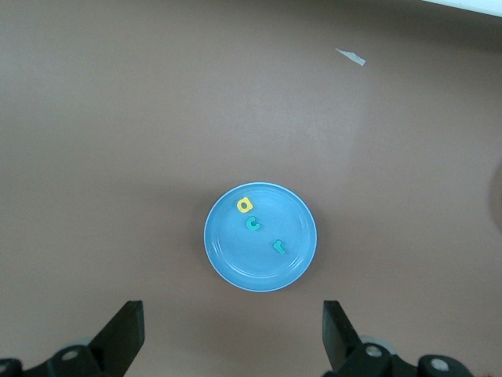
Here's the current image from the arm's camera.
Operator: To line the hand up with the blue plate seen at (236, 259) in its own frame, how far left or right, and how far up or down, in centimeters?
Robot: Move 2.2 cm to the left and 9.6 cm down.
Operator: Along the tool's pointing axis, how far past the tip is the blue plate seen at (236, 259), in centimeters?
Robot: Still 38.9 cm.
